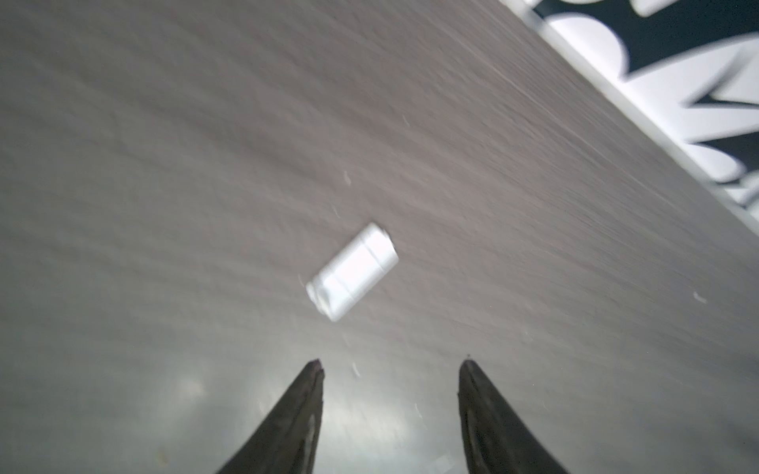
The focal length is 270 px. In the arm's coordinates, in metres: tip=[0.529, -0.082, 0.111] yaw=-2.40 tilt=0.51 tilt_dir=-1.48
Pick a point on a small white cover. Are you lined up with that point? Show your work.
Small white cover: at (352, 271)
Where the gripper would land: (342, 298)
Offset right in the image ≈ 0.007 m
Offset up in the image ≈ 0.017 m
Image right, in the arm's axes = (cos(yaw), sin(yaw)) = (cos(-2.40), sin(-2.40)) = (-0.737, -0.675)
Image up, in the arm's axes = (-sin(yaw), cos(yaw)) = (0.675, -0.737)
Move = offset right × image right + offset up × image up = 0.007 × (-0.737, -0.675) + 0.017 × (0.675, -0.737) = (0.006, -0.017) m
Goal = tip + move = (0.529, -0.082) + (0.006, -0.017) = (0.535, -0.099) m
Distance to move = √(0.006² + (-0.017)²) = 0.018 m
Lined up (within 0.02 m)? 0.018 < 0.02, so yes
